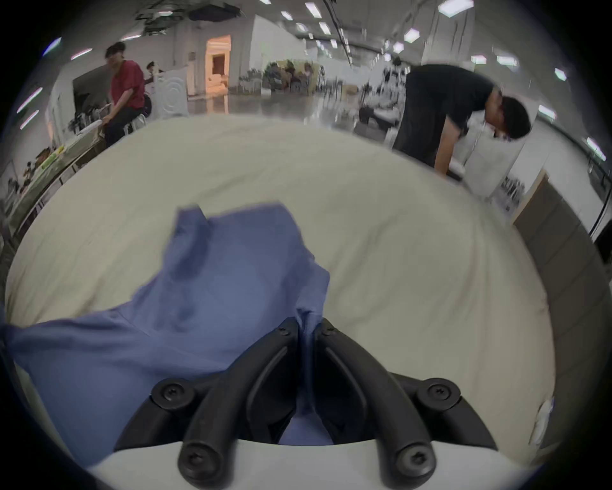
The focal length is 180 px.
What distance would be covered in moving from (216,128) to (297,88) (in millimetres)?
6510

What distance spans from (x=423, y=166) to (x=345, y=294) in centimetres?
64.8

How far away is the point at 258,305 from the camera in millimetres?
128

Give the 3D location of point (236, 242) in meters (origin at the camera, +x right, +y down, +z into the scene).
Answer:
(-0.063, -0.002, 0.156)

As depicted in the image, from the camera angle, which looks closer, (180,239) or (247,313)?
(247,313)

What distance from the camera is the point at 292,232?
0.641 feet

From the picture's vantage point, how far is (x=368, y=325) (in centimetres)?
16.2

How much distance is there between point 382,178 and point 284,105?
422.4 centimetres

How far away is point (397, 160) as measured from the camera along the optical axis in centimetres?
49.7

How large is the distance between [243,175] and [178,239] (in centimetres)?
17.9

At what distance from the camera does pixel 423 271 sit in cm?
21.7

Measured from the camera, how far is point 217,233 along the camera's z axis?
162 millimetres

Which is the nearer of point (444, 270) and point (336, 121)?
point (444, 270)

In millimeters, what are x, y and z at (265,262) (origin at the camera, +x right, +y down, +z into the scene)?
(-34, 14, 148)

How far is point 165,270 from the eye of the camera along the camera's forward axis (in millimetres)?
134

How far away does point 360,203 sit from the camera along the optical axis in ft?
0.940

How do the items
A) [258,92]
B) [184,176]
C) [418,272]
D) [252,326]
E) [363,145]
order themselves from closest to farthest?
[252,326] → [418,272] → [184,176] → [363,145] → [258,92]

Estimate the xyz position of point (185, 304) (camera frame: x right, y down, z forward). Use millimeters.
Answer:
(-94, 46, 117)

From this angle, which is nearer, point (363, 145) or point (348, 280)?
point (348, 280)

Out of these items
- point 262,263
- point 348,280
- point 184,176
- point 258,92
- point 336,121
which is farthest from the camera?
point 258,92

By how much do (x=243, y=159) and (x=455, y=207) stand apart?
1.792 ft

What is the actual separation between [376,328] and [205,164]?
1.248 ft

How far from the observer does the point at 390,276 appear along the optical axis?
20.3 cm
